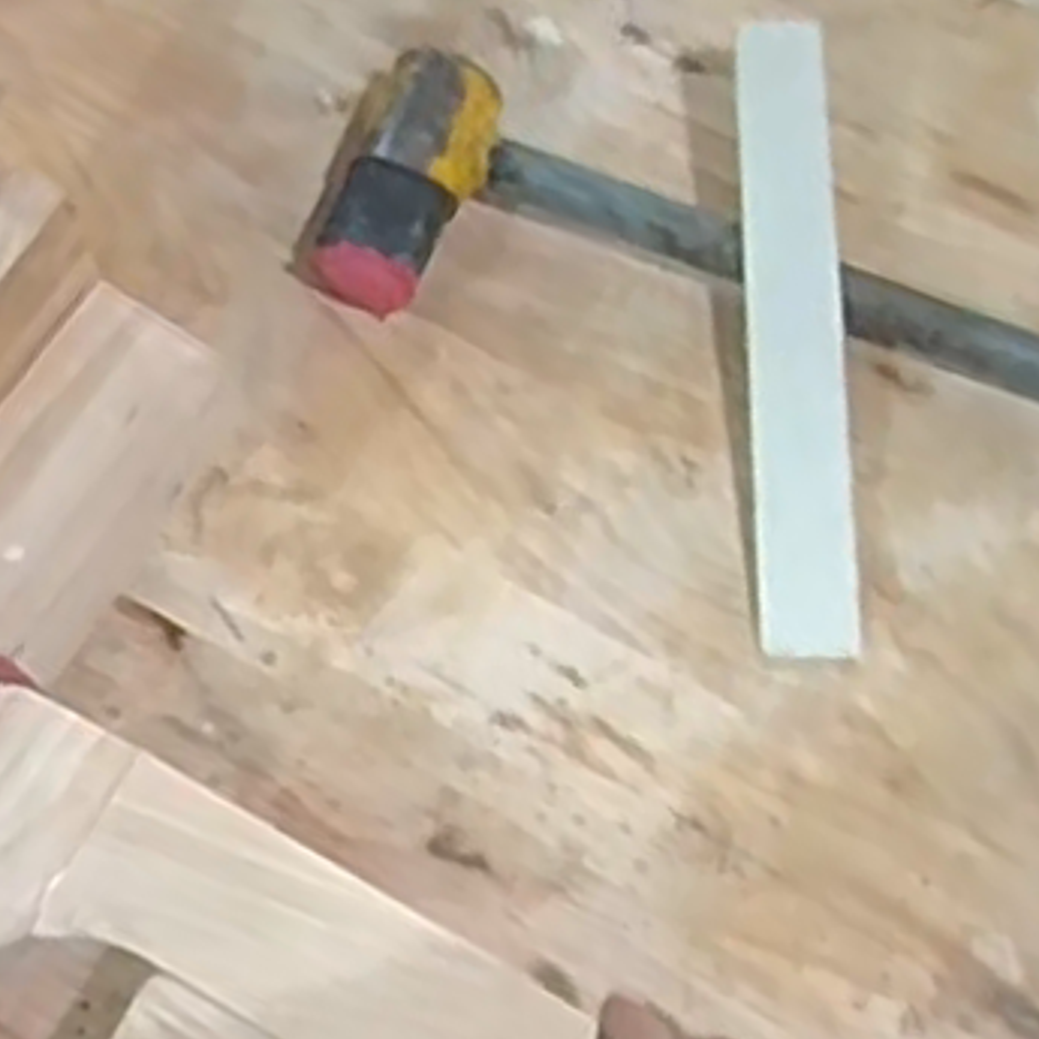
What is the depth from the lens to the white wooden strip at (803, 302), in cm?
62.3
